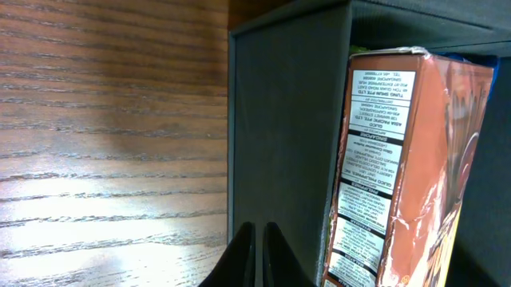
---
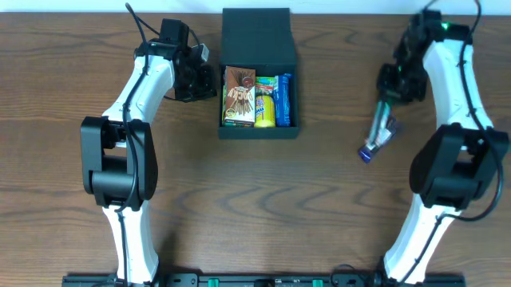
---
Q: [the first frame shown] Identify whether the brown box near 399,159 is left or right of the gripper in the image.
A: Right
